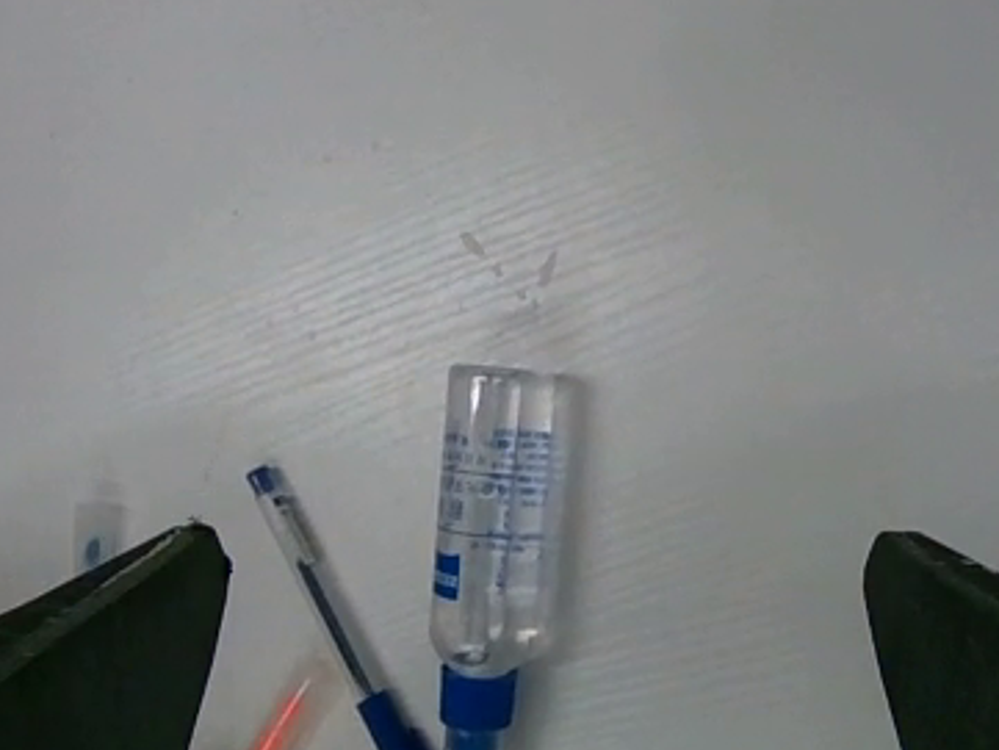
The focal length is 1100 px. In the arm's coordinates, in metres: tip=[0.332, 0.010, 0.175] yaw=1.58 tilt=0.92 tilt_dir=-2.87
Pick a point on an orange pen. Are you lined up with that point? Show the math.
Orange pen: pixel (300, 707)
Spot straight below the gripper: (746, 479)
Offset right in the picture ≈ -0.148 m
Offset up in the picture ≈ -0.077 m
Picture right, in the arm's axes = (cos(yaw), sin(yaw)) = (cos(1.58), sin(1.58)) = (-0.009, 1.000)
Picture up, in the arm's axes = (-sin(yaw), cos(yaw)) = (-1.000, -0.009)
Move = offset right * picture right + offset up * picture up = -0.148 * (-0.009, 1.000) + (-0.077) * (-1.000, -0.009) = (0.078, -0.147) m
Target = tip + move = (0.332, 0.010) + (0.078, -0.147) = (0.410, -0.137) m
Length of the move = sqrt(0.078^2 + (-0.147)^2) = 0.166 m
Lined up (within 0.02 m)? 0.166 >= 0.02, so no
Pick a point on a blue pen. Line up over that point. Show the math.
Blue pen: pixel (402, 748)
Spot straight below the gripper: (746, 479)
Offset right in the picture ≈ -0.108 m
Offset up in the picture ≈ -0.085 m
Picture right, in the arm's axes = (cos(yaw), sin(yaw)) = (cos(1.58), sin(1.58)) = (-0.009, 1.000)
Picture up, in the arm's axes = (-sin(yaw), cos(yaw)) = (-1.000, -0.009)
Move = offset right * picture right + offset up * picture up = -0.108 * (-0.009, 1.000) + (-0.085) * (-1.000, -0.009) = (0.086, -0.107) m
Target = tip + move = (0.332, 0.010) + (0.086, -0.107) = (0.418, -0.097) m
Length of the move = sqrt(0.086^2 + (-0.107)^2) = 0.137 m
Lined up before the move (within 0.02 m)? 0.137 >= 0.02, so no
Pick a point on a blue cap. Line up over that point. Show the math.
Blue cap: pixel (477, 707)
Spot straight below the gripper: (746, 479)
Offset right in the picture ≈ -0.075 m
Offset up in the picture ≈ -0.065 m
Picture right, in the arm's axes = (cos(yaw), sin(yaw)) = (cos(1.58), sin(1.58)) = (-0.009, 1.000)
Picture up, in the arm's axes = (-sin(yaw), cos(yaw)) = (-1.000, -0.009)
Move = offset right * picture right + offset up * picture up = -0.075 * (-0.009, 1.000) + (-0.065) * (-1.000, -0.009) = (0.066, -0.074) m
Target = tip + move = (0.332, 0.010) + (0.066, -0.074) = (0.398, -0.064) m
Length of the move = sqrt(0.066^2 + (-0.074)^2) = 0.099 m
Lined up before the move (within 0.02 m)? 0.099 >= 0.02, so no
